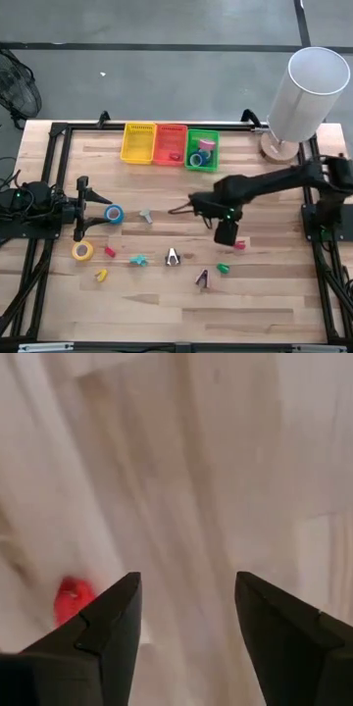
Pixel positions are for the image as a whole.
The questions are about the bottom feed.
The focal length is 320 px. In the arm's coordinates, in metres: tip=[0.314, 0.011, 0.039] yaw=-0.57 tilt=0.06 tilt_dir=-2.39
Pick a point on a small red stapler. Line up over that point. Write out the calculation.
Small red stapler: pixel (71, 599)
Spot straight below the gripper: (187, 526)
Error right in the image ≈ -0.058 m
Error up in the image ≈ -0.036 m
Image right, in the arm's axes = (cos(yaw), sin(yaw)) = (cos(-0.57), sin(-0.57)) = (0.842, -0.540)
Image up, in the arm's axes = (-sin(yaw), cos(yaw)) = (0.540, 0.842)
Move = error right × image right + error up × image up = -0.058 × (0.842, -0.540) + (-0.036) × (0.540, 0.842) = (-0.068, 0.001) m
Target = tip + move = (0.314, 0.011) + (-0.068, 0.001) = (0.246, 0.012) m
Distance to move = √((-0.068)² + 0.001²) = 0.068 m
Already lined up (within 0.02 m)? 0.068 ≥ 0.02, so no
